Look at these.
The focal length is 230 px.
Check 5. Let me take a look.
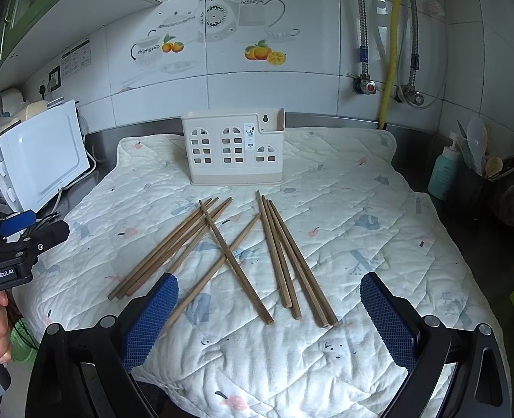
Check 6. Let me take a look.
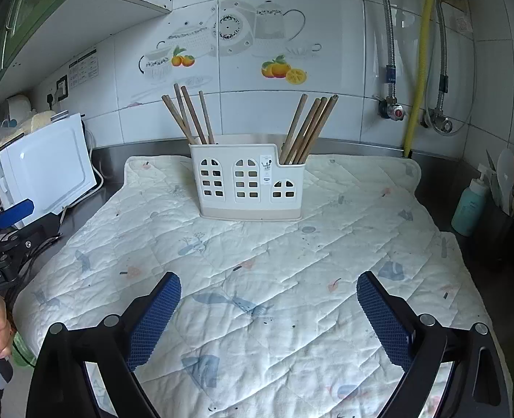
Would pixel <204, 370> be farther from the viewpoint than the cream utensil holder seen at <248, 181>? No.
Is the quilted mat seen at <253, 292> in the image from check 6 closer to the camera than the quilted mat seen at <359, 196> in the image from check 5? Yes.
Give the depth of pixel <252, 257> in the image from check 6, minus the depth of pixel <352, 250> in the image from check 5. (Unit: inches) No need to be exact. 2 inches.
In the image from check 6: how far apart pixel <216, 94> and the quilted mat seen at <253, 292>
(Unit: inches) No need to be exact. About 17 inches.
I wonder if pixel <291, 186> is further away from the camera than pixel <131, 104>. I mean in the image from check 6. No.
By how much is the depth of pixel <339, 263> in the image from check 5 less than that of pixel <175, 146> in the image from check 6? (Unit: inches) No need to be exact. 11 inches.
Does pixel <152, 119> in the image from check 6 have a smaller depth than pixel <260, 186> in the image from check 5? No.
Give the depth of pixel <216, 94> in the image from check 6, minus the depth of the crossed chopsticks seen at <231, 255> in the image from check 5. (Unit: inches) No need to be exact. 8 inches.
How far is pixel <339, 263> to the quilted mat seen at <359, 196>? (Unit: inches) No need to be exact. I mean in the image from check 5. About 7 inches.
